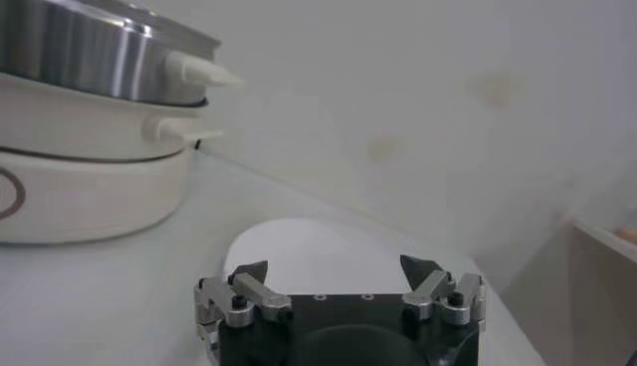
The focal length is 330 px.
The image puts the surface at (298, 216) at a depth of 56.0 cm.
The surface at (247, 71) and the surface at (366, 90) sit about 23.5 cm from each other.
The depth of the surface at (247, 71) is 63.8 cm.
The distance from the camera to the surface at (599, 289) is 65.8 cm.
